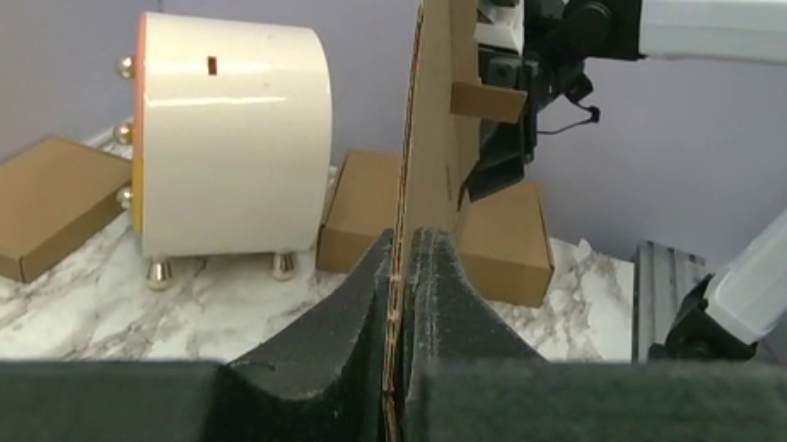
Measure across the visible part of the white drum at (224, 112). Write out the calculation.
True span ≈ 22.8 cm
Opposite edges: (221, 253), (227, 21)
Span in the image = √((227 - 221)² + (253 - 21)²) = 232 px
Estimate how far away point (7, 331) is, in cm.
59.8
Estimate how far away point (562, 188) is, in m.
0.930
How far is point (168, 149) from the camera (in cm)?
57.2
